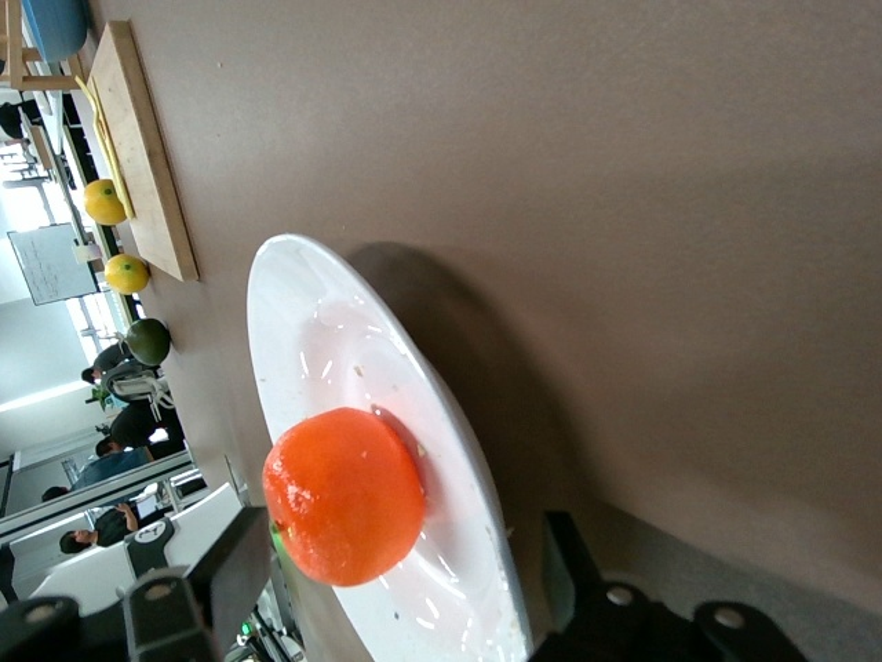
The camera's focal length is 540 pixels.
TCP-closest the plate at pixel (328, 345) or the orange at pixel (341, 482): orange
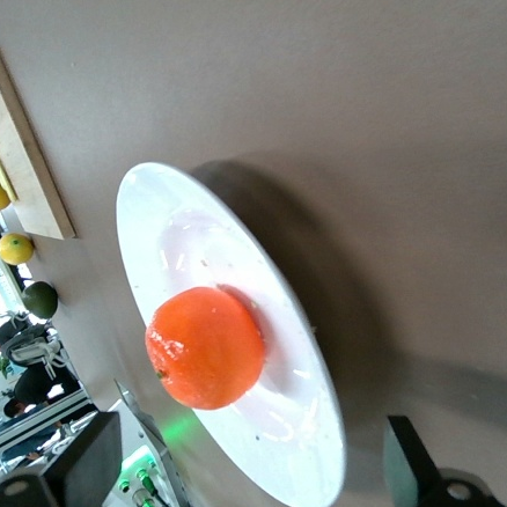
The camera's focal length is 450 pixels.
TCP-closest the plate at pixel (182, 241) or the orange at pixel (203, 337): orange
